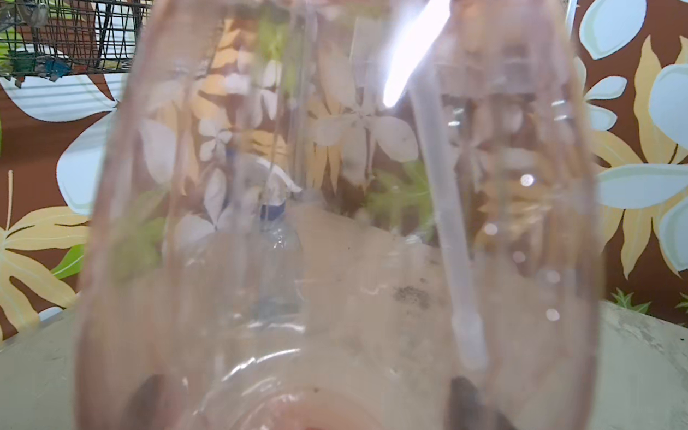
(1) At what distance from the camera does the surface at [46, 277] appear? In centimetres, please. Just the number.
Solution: 42.8
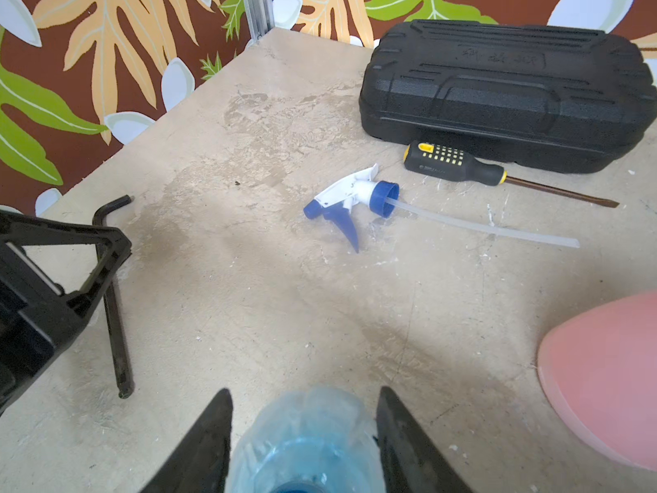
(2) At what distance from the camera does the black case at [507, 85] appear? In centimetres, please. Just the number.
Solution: 26.6
